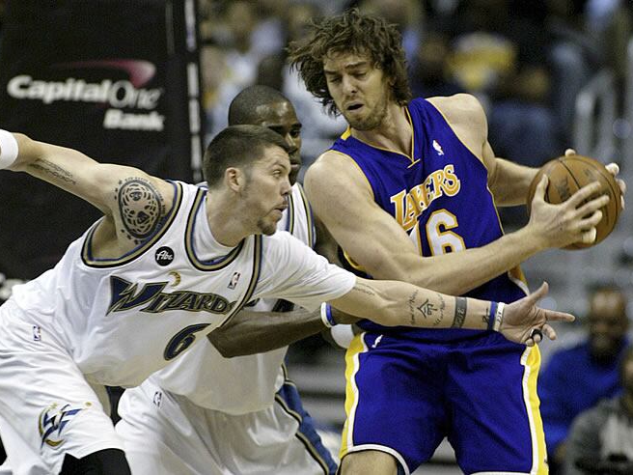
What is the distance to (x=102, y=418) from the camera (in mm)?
8891

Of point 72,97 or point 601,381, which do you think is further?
point 601,381

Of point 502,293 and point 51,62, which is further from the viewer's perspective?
point 51,62

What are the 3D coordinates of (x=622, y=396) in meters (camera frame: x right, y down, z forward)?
(2.02, 1.04, 15.07)

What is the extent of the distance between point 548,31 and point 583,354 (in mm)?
5888

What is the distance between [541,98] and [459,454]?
1150cm

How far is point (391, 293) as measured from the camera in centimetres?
962

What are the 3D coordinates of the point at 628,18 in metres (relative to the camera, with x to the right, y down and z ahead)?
(3.07, -2.15, 22.53)

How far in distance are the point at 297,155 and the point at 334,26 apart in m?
0.79

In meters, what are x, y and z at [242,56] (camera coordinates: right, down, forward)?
(-0.74, -1.82, 22.98)

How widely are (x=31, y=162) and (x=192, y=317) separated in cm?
96

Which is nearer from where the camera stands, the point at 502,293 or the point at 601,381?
the point at 502,293

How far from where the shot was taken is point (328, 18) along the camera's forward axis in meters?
10.7

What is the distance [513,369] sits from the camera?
988 cm

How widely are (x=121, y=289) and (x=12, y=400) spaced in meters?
0.64

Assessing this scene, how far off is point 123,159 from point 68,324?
11.8ft

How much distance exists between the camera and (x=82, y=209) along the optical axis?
42.7 feet

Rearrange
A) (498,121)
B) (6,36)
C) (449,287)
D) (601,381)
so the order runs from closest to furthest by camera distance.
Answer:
(449,287), (6,36), (601,381), (498,121)

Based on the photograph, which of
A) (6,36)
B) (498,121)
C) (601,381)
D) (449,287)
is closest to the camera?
(449,287)

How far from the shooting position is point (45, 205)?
12977mm

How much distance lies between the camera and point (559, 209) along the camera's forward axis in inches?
376

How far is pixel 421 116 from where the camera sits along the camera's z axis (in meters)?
10.6

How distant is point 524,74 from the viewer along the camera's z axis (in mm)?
20968
